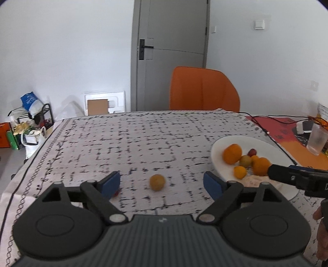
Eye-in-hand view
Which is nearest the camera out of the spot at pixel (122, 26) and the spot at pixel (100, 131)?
spot at pixel (100, 131)
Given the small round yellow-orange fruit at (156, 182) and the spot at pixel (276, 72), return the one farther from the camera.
spot at pixel (276, 72)
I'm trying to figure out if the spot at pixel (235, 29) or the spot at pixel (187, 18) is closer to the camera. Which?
spot at pixel (235, 29)
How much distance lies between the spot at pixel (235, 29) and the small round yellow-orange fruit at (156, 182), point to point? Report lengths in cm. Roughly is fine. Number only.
148
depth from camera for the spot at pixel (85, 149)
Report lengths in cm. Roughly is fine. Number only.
31
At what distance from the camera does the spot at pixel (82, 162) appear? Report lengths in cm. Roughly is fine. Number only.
27
